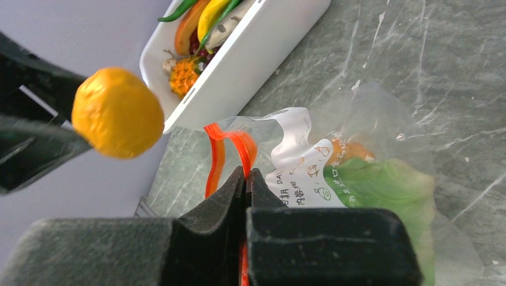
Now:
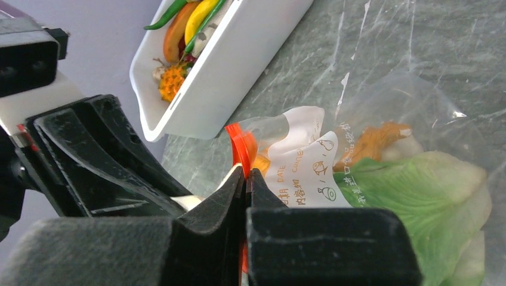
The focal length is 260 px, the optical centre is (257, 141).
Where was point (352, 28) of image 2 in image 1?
[366, 37]
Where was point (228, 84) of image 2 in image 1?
[241, 82]
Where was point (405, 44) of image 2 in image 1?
[416, 58]
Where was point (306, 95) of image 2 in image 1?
[316, 98]
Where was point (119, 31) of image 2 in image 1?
[132, 21]
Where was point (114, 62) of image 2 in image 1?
[125, 51]
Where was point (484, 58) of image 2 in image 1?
[490, 77]
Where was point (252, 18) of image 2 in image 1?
[270, 20]
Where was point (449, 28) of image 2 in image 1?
[459, 46]
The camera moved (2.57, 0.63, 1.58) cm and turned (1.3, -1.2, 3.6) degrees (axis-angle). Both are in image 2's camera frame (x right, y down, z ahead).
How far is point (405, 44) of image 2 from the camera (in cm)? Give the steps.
Same point in image 1: (416, 58)
Lens distortion: small
With the camera's turn undone = (416, 58) rotated by (-1.3, 1.2, -3.6) degrees = (417, 53)
Shift in x = 417 − 405 = 12 px
Pixels from centre = 417 − 257 = 160 px
Depth = (focal length × move right − pixels from centre × move ahead) / shift = (260 × 2.57 − 160 × 1.58) / 12 = (668.2 − 252.8) / 12 = 415.4 / 12 = 34.6 cm
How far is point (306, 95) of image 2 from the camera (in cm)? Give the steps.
Same point in image 1: (316, 98)
Lens distortion: small
With the camera's turn undone = (316, 98) rotated by (-1.3, 1.2, -3.6) degrees = (319, 100)
Shift in x = 319 − 306 = 13 px
Pixels from centre = 319 − 257 = 62 px
Depth = (focal length × move right − pixels from centre × move ahead) / shift = (260 × 2.57 − 62 × 1.58) / 13 = (668.2 − 97.96) / 13 = 570.24 / 13 = 43.9 cm
